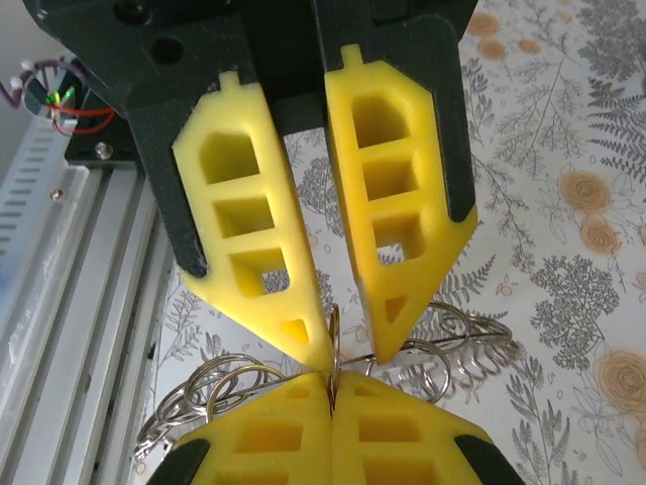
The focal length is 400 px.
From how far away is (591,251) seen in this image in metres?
0.291

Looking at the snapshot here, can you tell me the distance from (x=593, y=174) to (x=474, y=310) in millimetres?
166

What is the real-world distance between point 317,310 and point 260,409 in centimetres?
2.2

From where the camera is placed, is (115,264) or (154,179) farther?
(115,264)

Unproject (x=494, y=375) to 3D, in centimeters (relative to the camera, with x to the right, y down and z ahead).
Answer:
(10.8, 8.6, 25.2)

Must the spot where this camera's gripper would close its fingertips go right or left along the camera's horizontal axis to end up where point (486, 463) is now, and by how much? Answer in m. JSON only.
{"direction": "right", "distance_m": 0.022}

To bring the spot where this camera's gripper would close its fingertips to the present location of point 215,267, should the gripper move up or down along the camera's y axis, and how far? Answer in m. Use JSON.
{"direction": "up", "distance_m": 0.031}

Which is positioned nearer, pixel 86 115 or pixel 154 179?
pixel 154 179

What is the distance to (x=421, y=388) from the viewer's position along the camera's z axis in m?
0.248

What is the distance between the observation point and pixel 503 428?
0.238 meters

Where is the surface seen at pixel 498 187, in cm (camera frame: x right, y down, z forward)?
(13.9, -4.4, 31.8)

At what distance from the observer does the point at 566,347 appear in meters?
0.259

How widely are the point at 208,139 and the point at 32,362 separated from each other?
26.6cm

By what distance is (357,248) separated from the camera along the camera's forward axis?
8.1 centimetres

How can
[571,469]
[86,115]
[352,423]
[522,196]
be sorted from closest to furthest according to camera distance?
[352,423], [571,469], [522,196], [86,115]

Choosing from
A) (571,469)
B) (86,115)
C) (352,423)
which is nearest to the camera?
(352,423)

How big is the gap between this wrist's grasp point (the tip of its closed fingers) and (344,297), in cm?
18.4

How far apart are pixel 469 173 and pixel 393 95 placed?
2.2 centimetres

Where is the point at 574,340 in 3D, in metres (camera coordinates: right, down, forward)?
(0.167, 0.065, 0.262)

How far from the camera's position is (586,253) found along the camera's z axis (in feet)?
0.953

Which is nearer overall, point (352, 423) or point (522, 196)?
point (352, 423)

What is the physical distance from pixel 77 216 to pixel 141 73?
27.5 centimetres

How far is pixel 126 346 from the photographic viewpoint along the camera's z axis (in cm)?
26.7

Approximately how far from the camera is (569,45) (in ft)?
1.298

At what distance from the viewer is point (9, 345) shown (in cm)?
26.2

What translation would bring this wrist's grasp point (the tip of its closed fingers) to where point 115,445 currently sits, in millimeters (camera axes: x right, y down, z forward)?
(-129, 87, 143)

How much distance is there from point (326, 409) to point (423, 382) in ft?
0.643
